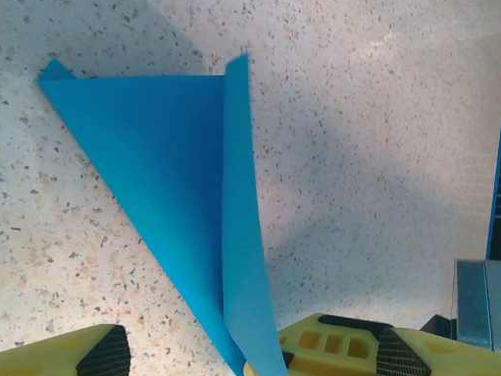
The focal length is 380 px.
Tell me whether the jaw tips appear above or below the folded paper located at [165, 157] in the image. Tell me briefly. The jaw tips appear below the folded paper located at [165, 157] in the image.
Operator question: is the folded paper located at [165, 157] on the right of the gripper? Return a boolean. False
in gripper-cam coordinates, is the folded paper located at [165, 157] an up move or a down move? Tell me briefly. Up, toward the folded paper located at [165, 157].
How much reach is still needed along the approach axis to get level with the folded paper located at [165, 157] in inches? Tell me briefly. 3.9 inches or so.
